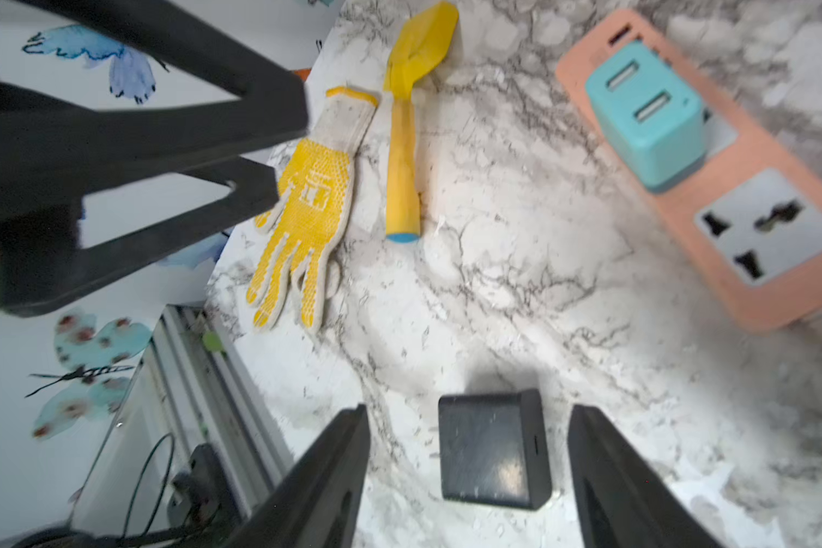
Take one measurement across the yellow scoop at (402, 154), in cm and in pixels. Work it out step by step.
Actual size: about 18.7 cm
Edges: (388, 237), (428, 9)
Size in pixels = sqrt((428 - 388)^2 + (237 - 9)^2) = 231 px
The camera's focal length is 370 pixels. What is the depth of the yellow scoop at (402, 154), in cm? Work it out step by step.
Depth = focal length * actual size / size in pixels = 370 * 18.7 / 231 = 30.0 cm
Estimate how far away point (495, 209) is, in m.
0.246
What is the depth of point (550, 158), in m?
0.233
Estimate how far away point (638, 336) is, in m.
0.183
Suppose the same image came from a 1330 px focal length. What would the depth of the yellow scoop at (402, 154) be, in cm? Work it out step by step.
Depth = focal length * actual size / size in pixels = 1330 * 18.7 / 231 = 107.7 cm
